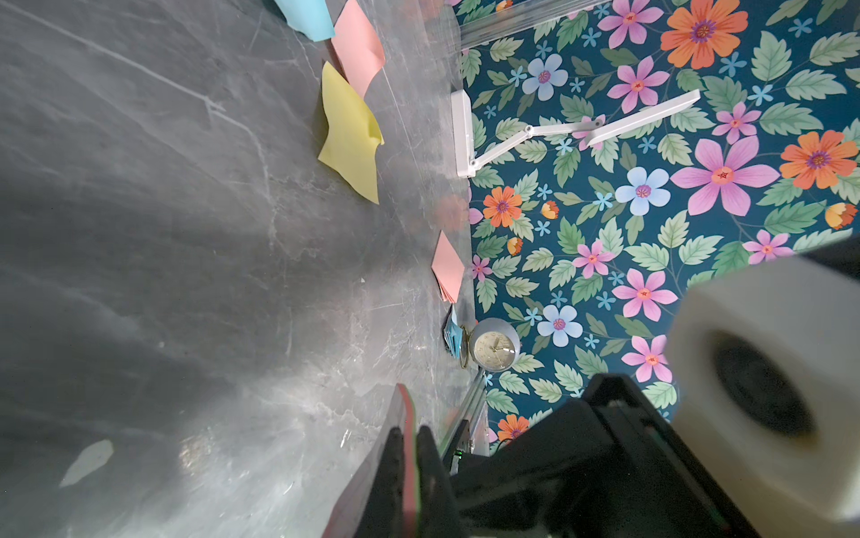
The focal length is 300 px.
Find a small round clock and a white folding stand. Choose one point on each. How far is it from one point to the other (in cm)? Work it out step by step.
Small round clock: pixel (494, 339), depth ≈ 52.4 cm
White folding stand: pixel (470, 163), depth ≈ 57.3 cm
Offset across the image ≈ 30.5 cm
Depth offset = 57.3 − 52.4 = 4.9 cm
Total distance = √(offset across the image² + depth offset²) = √(30.5² + 4.9²) = 30.9 cm
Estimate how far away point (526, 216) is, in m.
0.683
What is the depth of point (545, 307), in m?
0.681
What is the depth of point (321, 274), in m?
0.206
